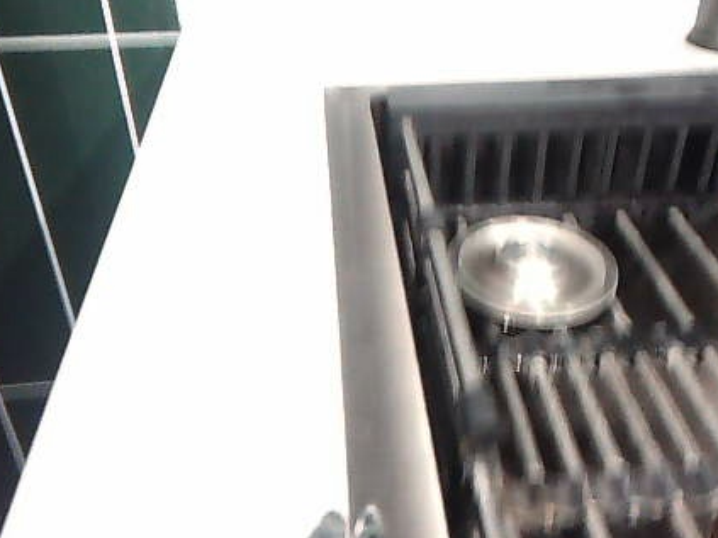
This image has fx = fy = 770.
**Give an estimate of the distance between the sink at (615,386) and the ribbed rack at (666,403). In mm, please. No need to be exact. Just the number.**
22

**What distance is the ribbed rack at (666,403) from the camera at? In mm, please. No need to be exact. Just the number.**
317

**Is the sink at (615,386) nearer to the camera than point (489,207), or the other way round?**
sink at (615,386)

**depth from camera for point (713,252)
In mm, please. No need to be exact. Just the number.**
428

